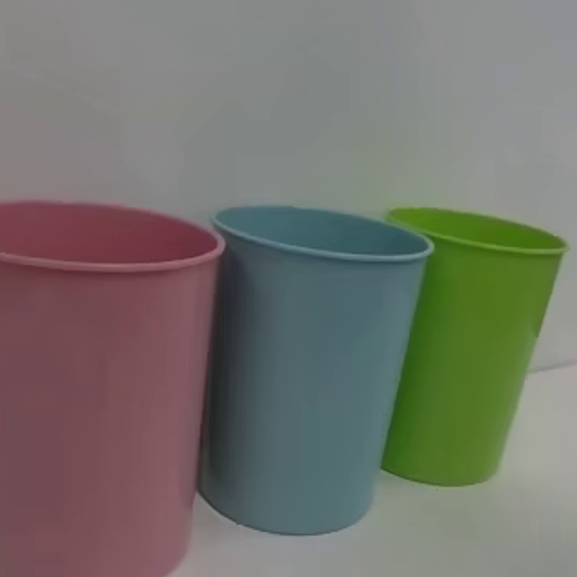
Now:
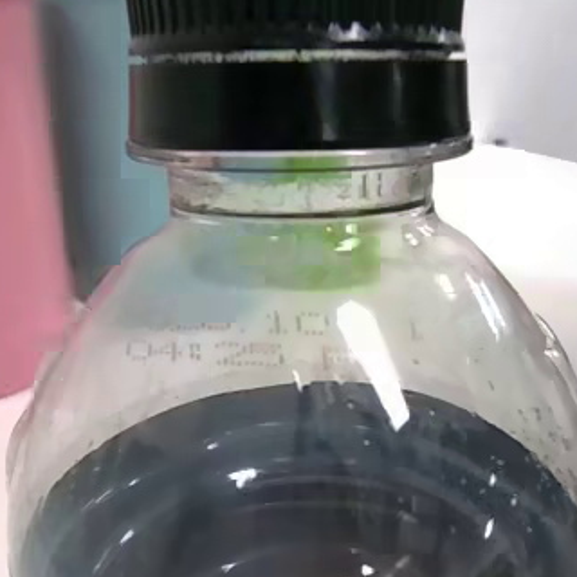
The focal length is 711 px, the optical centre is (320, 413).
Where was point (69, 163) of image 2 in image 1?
[218, 380]
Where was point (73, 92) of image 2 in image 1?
[235, 325]
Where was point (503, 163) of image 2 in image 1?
out of view
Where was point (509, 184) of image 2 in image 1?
out of view
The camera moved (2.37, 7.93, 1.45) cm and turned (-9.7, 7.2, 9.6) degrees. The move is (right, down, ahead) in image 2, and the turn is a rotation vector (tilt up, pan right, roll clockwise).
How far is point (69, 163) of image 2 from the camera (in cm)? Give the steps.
Match in image 1: (218, 380)
Lens distortion: small
With the camera's turn undone = (218, 380) rotated by (9.7, -7.2, -9.6) degrees = (107, 281)
Disparity in y = 281 - 163 = 118 px
Pixels from centre = 281 - 413 = -132 px
Depth = (focal length * move down - pixels from centre * move ahead) / disparity = (711 * 7.93 - (-132) * 1.45) / 118 = (5638.23 - (-191.4)) / 118 = 5829.63 / 118 = 49.4 cm
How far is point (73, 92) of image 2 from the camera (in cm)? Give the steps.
Match in image 1: (235, 325)
Lens distortion: small
With the camera's turn undone = (235, 325) rotated by (9.7, -7.2, -9.6) degrees = (113, 220)
Disparity in y = 220 - 92 = 128 px
Pixels from centre = 220 - 413 = -193 px
Depth = (focal length * move down - pixels from centre * move ahead) / disparity = (711 * 7.93 - (-193) * 1.45) / 128 = (5638.23 - (-279.85)) / 128 = 5918.08 / 128 = 46.2 cm
